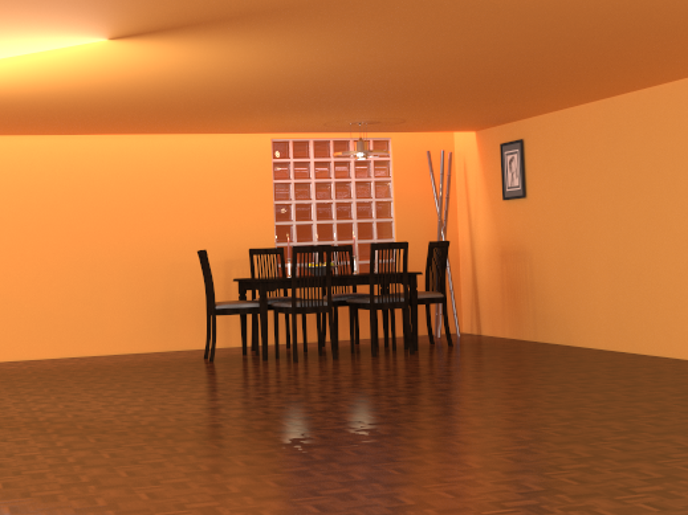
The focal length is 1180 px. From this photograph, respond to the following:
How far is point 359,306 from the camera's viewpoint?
8515 millimetres

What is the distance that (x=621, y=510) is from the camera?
3304mm

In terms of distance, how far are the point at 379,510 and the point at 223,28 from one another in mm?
2379

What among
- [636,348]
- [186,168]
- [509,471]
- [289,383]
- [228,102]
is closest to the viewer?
[509,471]

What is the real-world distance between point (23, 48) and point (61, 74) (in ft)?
2.58

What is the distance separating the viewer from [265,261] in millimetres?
9751

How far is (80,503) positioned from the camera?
11.9 feet

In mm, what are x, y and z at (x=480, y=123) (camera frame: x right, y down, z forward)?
(1077, -1060, 9300)

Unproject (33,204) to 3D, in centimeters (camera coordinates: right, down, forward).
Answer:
(-243, -42, 912)

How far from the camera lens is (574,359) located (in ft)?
24.9

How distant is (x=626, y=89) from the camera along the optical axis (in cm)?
758

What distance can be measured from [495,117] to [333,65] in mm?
3035

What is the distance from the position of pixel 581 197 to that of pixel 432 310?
225cm

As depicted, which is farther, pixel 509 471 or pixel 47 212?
pixel 47 212

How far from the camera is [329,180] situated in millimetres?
9962

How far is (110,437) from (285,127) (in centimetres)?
441

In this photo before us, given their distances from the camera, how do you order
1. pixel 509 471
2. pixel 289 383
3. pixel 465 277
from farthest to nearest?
pixel 465 277 > pixel 289 383 > pixel 509 471

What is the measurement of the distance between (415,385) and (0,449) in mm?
2465

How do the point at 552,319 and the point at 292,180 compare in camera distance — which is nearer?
the point at 552,319

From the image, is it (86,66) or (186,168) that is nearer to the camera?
(86,66)

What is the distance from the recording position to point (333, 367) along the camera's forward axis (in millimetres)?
7651

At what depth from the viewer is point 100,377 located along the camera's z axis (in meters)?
7.51

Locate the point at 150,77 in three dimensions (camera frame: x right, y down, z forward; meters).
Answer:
(-1.03, -0.96, 6.19)
